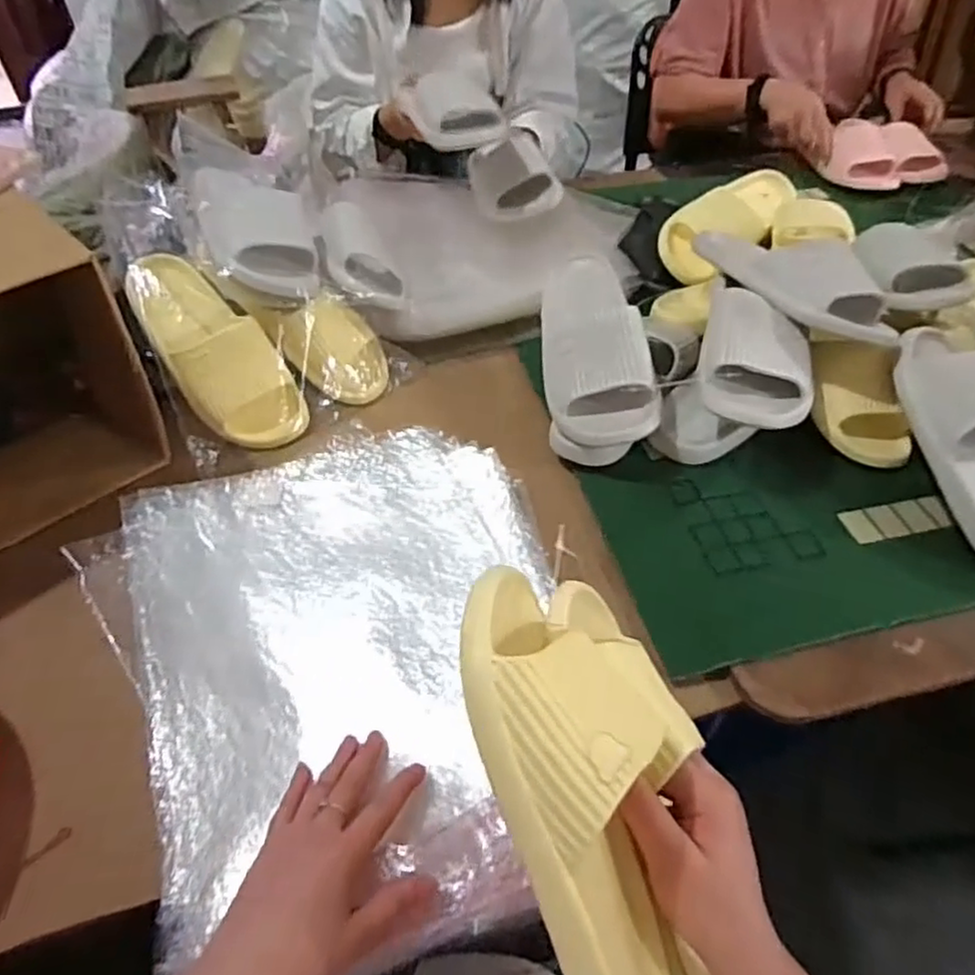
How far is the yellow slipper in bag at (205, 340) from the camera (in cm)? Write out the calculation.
Edges: (151, 255), (279, 447)
Real size across the line of sight ≈ 25.7 cm
Size in pixels = √((279 − 151)² + (447 − 255)²) = 231 px
Focal length ≈ 690 px
Distance = focal length × real size ÷ size in pixels = 690 × 25.7 ÷ 231 = 76.8 cm
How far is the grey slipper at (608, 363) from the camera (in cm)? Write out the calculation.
Edges: (588, 257), (610, 464)
Real size across the line of sight ≈ 22.9 cm
Size in pixels = √((610 − 588)² + (464 − 257)²) = 208 px
Distance = focal length × real size ÷ size in pixels = 690 × 22.9 ÷ 208 = 76.0 cm
